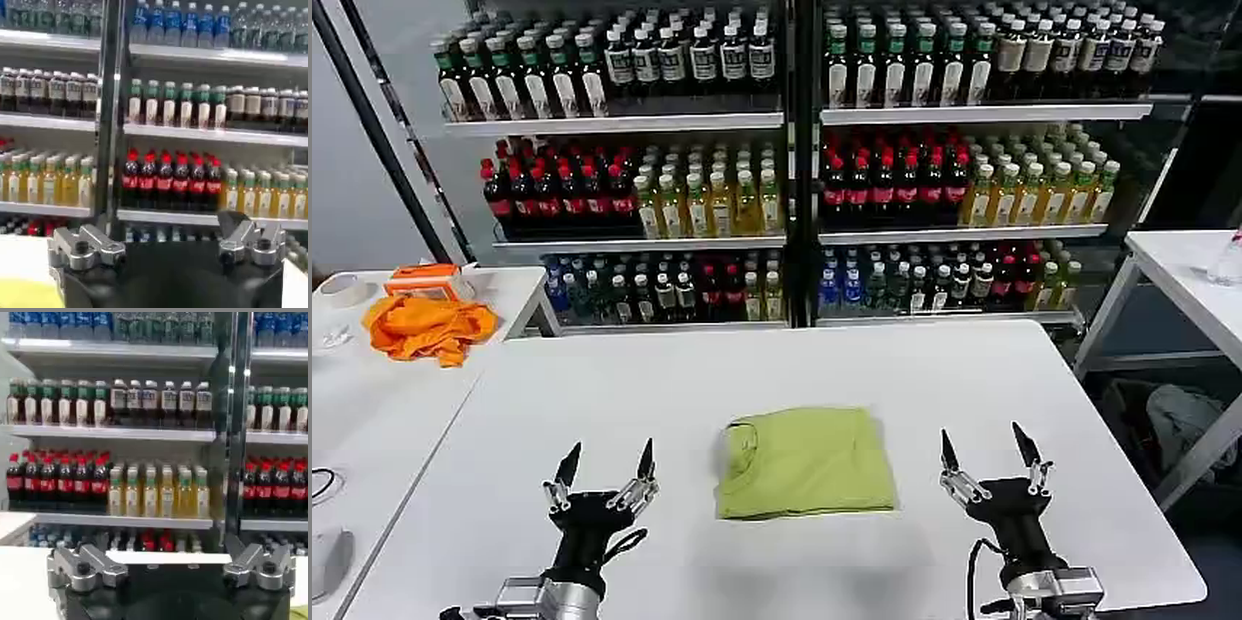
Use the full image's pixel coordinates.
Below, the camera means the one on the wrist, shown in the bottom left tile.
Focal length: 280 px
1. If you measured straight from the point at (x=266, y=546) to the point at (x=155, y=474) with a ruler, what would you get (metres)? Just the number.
0.616
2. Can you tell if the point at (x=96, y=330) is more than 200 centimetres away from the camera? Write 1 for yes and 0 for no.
0
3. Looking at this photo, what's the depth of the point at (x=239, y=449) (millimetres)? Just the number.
1054
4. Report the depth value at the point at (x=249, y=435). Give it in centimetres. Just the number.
118.0
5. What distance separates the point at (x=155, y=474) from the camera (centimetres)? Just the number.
118.1
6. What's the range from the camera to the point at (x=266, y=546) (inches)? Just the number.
50.5
